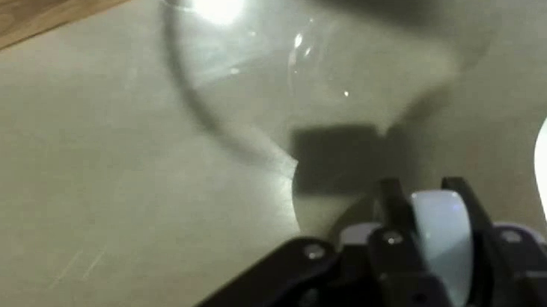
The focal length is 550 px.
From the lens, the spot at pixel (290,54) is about 217 mm away.
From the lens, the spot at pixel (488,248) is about 122 mm away.
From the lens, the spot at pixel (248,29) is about 215 mm away.
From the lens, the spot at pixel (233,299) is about 106 mm away.
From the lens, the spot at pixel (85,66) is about 224 mm away.
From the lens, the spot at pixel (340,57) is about 216 mm away.
